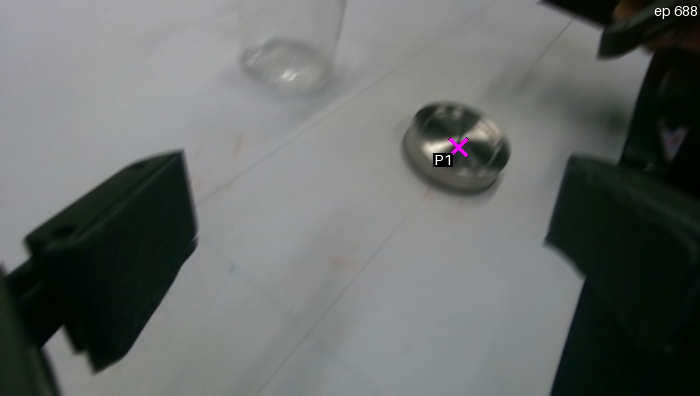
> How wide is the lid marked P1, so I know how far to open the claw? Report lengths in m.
Around 0.069 meters
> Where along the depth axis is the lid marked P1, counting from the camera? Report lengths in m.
Around 0.244 meters
